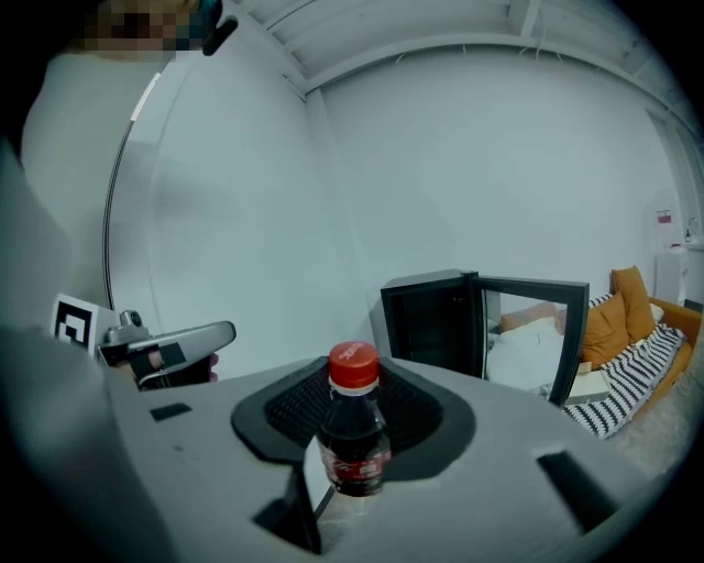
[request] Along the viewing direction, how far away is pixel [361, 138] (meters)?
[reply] That's 0.974 m.
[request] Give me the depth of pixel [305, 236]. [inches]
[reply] Maybe 32.5 in.
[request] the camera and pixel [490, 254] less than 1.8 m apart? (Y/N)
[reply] Y
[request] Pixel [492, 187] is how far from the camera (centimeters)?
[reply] That's 69.3 cm.
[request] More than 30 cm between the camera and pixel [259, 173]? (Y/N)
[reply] Y
